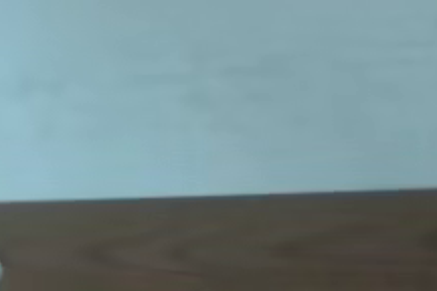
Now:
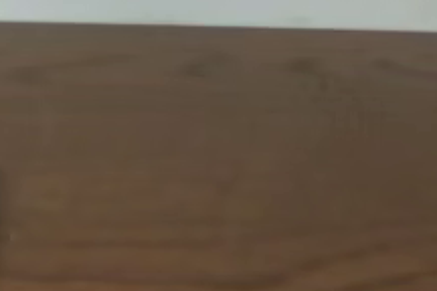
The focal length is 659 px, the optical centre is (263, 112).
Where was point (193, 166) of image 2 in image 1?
out of view
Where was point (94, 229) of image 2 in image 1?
out of view
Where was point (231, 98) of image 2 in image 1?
out of view
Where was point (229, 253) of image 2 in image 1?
out of view
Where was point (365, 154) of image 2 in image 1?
out of view
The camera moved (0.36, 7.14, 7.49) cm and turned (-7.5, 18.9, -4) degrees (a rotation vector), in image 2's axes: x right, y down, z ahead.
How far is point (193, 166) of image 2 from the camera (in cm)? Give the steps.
In image 1: out of view, so can't triangulate
Depth: about 42.7 cm
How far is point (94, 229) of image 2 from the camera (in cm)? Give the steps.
In image 1: out of view, so can't triangulate
Depth: about 37.0 cm
